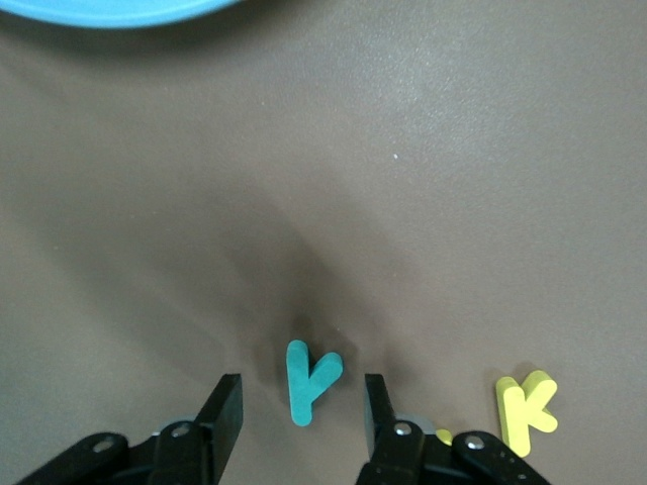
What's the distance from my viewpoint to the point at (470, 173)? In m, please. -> ~0.145 meters
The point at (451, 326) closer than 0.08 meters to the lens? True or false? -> false
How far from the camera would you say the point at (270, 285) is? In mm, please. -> ~155 millimeters
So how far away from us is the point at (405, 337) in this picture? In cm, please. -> ~15.9 centimeters
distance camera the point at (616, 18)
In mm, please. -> ~134 millimeters
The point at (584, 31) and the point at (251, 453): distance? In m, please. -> ~0.209 meters
